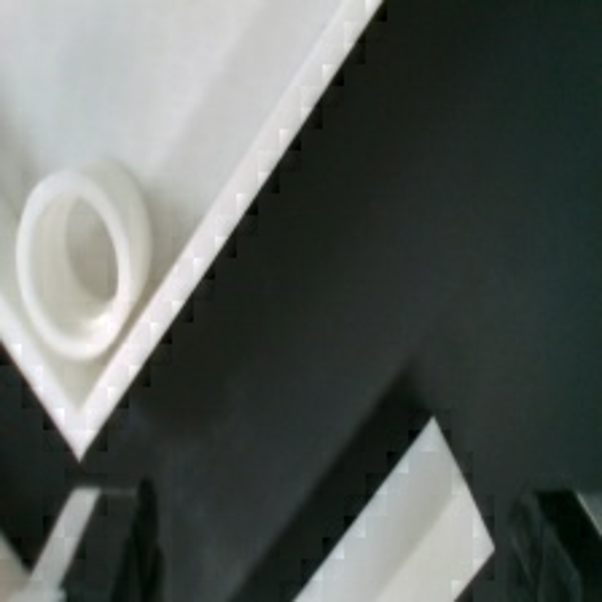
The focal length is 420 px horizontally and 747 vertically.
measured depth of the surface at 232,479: 17.4 cm
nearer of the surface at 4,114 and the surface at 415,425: The surface at 4,114
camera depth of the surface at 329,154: 15.8 cm
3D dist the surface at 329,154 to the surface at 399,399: 6.4 cm
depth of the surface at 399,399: 17.6 cm
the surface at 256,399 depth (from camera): 17.0 cm
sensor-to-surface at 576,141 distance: 16.7 cm
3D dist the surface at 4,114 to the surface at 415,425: 16.6 cm
